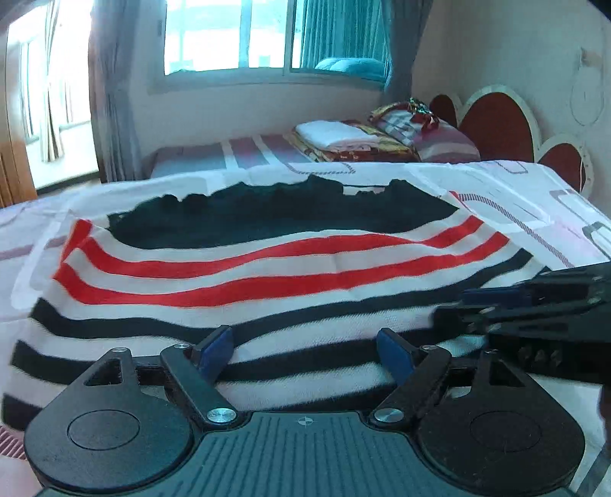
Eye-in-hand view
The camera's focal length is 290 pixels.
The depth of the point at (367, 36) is 2.37 m.
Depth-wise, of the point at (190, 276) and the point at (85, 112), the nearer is the point at (190, 276).
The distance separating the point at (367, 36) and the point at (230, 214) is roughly 3.31 m.
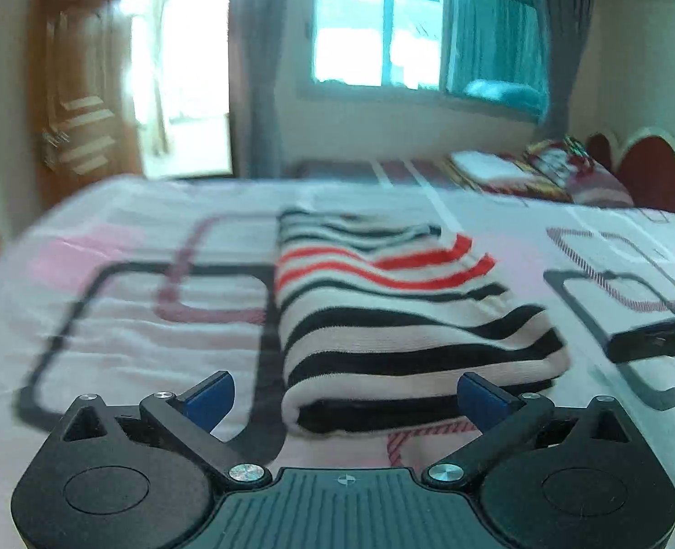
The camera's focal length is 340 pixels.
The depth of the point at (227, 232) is 0.46 m.
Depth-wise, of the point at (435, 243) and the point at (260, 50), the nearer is the point at (435, 243).
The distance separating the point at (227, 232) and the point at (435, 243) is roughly 0.28 m.
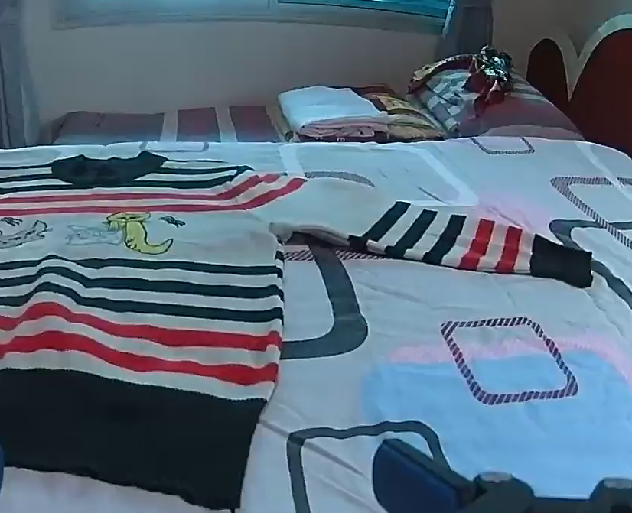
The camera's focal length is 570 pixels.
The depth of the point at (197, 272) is 0.51 m.
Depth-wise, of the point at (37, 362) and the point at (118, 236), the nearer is the point at (37, 362).
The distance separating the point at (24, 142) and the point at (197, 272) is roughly 1.83 m.
